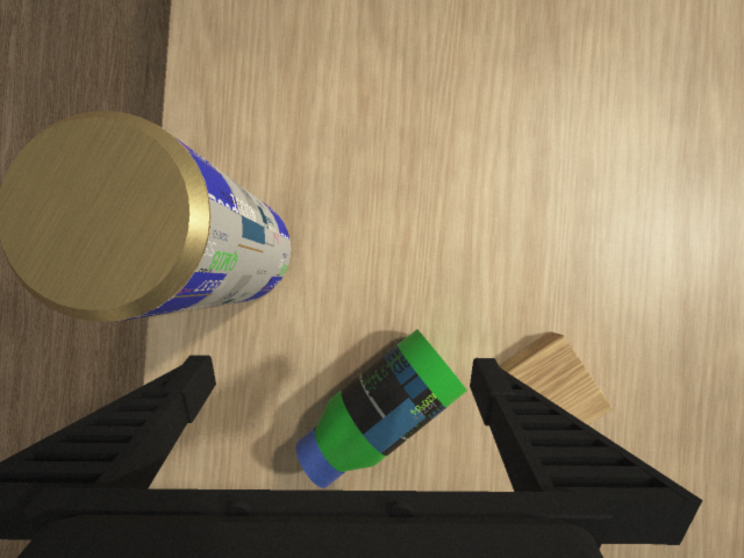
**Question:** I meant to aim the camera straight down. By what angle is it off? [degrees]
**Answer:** ~1 degree

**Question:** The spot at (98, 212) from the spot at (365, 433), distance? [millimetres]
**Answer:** ~149 millimeters

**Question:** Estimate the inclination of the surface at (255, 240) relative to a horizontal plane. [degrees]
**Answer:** ~90 degrees

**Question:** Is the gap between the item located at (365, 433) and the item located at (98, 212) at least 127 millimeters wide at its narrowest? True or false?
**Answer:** false

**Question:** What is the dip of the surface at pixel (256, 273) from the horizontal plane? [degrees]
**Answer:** ~90 degrees

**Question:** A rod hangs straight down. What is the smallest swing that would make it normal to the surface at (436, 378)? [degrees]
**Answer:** ~0 degrees

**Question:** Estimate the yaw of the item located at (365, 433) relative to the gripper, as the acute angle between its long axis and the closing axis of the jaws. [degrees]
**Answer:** ~40 degrees

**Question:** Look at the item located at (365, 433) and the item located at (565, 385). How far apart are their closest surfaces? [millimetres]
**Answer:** ~28 millimeters

